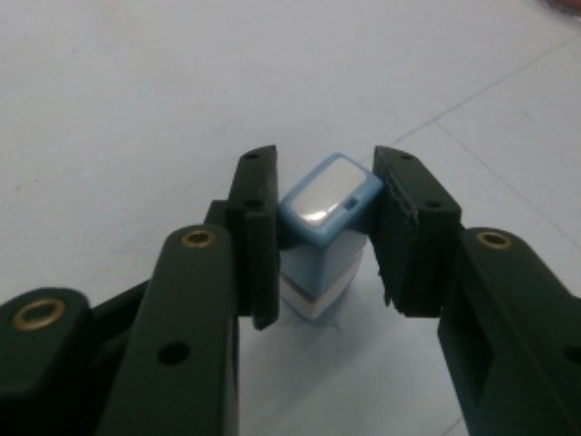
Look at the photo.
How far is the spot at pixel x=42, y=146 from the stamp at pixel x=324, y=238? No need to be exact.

around 14 centimeters

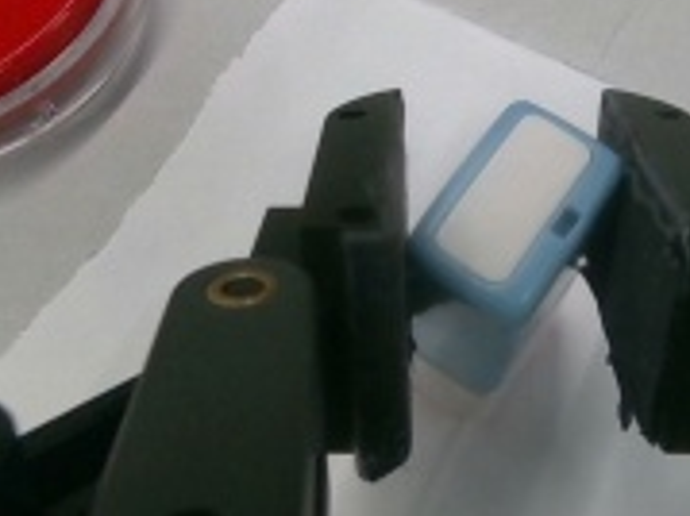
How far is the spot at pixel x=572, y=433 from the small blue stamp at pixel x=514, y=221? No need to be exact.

around 4 centimeters

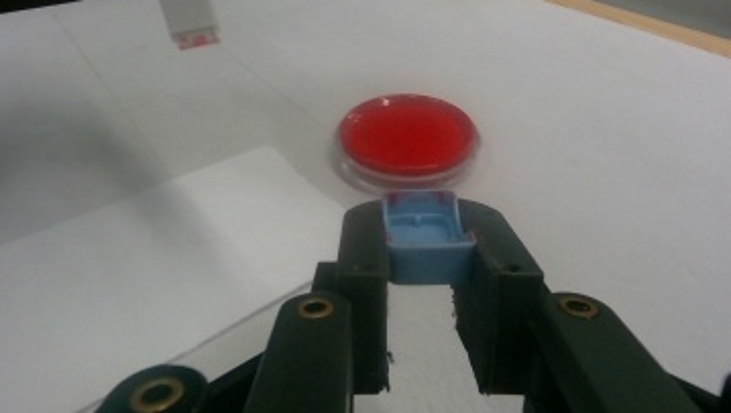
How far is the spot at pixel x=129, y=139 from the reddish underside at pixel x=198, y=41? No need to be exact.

around 15 centimeters

